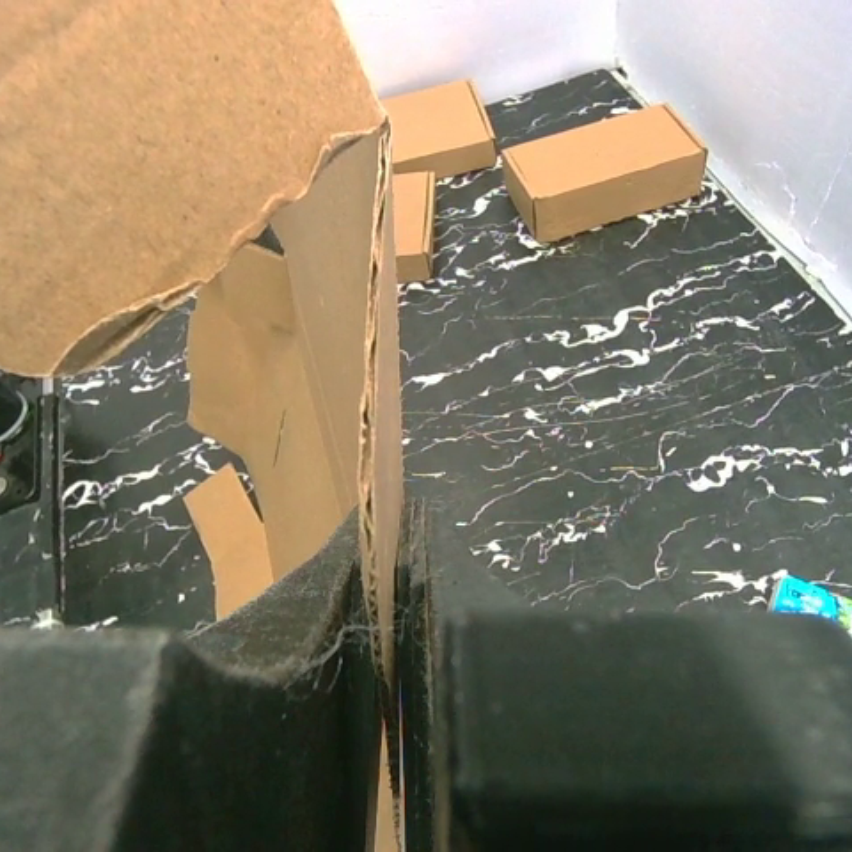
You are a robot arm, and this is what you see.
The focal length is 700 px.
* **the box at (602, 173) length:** 19.0cm.
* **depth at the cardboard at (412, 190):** 73.7cm.
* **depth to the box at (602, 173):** 68.1cm.
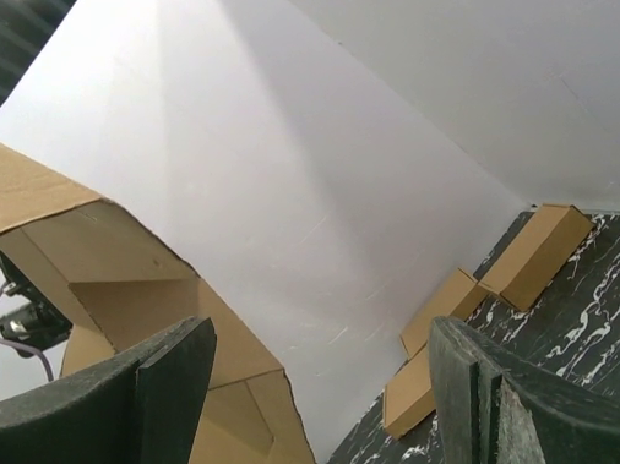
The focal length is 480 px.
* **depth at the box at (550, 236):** 75.5cm.
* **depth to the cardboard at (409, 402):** 82.7cm.
